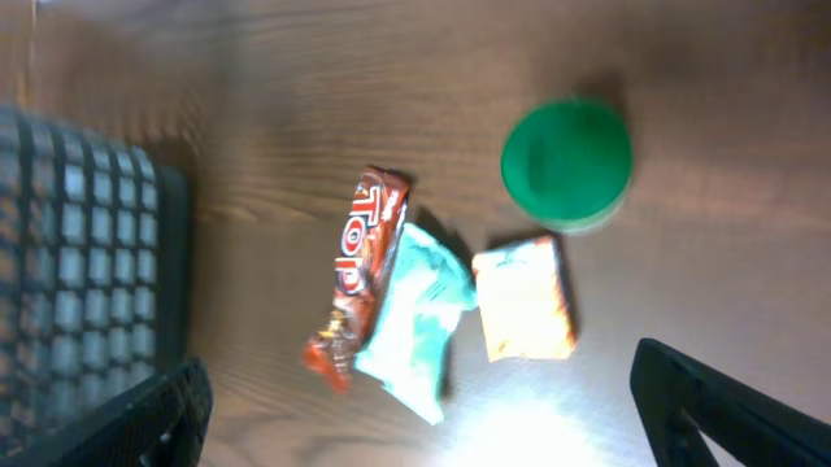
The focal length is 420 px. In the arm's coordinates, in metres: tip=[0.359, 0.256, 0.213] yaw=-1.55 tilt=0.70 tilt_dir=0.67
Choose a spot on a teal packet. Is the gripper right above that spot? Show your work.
Teal packet: at (416, 311)
Where the gripper would land: (553, 317)
Offset right in the picture ≈ -0.087 m
Offset up in the picture ≈ 0.002 m
Picture right, in the arm's axes = (cos(yaw), sin(yaw)) = (cos(-1.55), sin(-1.55)) = (0.021, -1.000)
Picture up, in the arm's axes = (-sin(yaw), cos(yaw)) = (1.000, 0.021)
Move = offset right × picture right + offset up × picture up = -0.087 × (0.021, -1.000) + 0.002 × (1.000, 0.021) = (0.000, 0.087) m
Target = tip + move = (0.359, 0.256) + (0.000, 0.087) = (0.359, 0.343) m
Length of the move = √(0.000² + 0.087²) = 0.087 m
Lined up (within 0.02 m)? 0.087 ≥ 0.02, so no
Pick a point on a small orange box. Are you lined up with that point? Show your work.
Small orange box: at (522, 299)
Where the gripper would land: (553, 317)
Offset right in the picture ≈ -0.019 m
Offset up in the picture ≈ 0.011 m
Picture right, in the arm's axes = (cos(yaw), sin(yaw)) = (cos(-1.55), sin(-1.55)) = (0.021, -1.000)
Picture up, in the arm's axes = (-sin(yaw), cos(yaw)) = (1.000, 0.021)
Move = offset right × picture right + offset up × picture up = -0.019 × (0.021, -1.000) + 0.011 × (1.000, 0.021) = (0.011, 0.019) m
Target = tip + move = (0.359, 0.256) + (0.011, 0.019) = (0.370, 0.275) m
Length of the move = √(0.011² + 0.019²) = 0.022 m
Lined up (within 0.02 m)? 0.022 ≥ 0.02, so no
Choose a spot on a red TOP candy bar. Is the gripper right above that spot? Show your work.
Red TOP candy bar: at (366, 265)
Where the gripper would land: (553, 317)
Offset right in the picture ≈ -0.144 m
Offset up in the picture ≈ 0.035 m
Picture right, in the arm's axes = (cos(yaw), sin(yaw)) = (cos(-1.55), sin(-1.55)) = (0.021, -1.000)
Picture up, in the arm's axes = (-sin(yaw), cos(yaw)) = (1.000, 0.021)
Move = offset right × picture right + offset up × picture up = -0.144 × (0.021, -1.000) + 0.035 × (1.000, 0.021) = (0.032, 0.145) m
Target = tip + move = (0.359, 0.256) + (0.032, 0.145) = (0.391, 0.401) m
Length of the move = √(0.032² + 0.145²) = 0.148 m
Lined up (within 0.02 m)? 0.148 ≥ 0.02, so no
